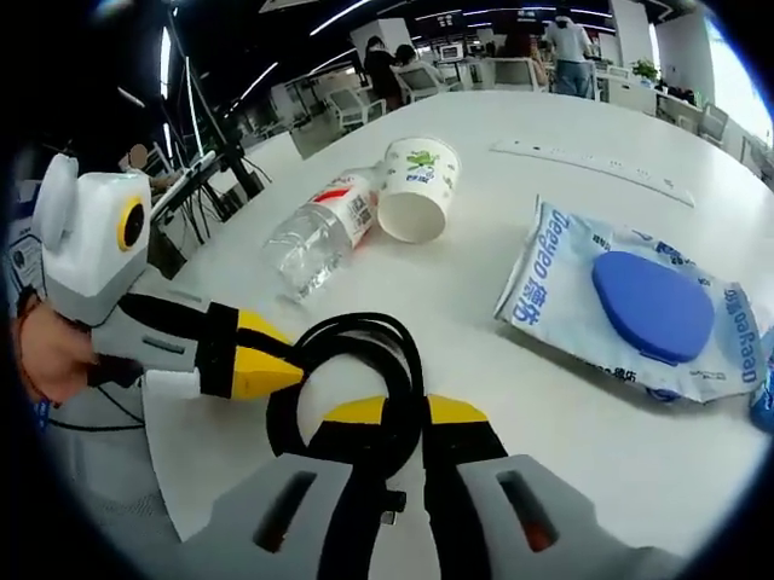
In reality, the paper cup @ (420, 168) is 0.053 metres wide.
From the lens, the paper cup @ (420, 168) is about 0.179 metres away.
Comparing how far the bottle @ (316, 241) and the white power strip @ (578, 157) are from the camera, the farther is the white power strip.
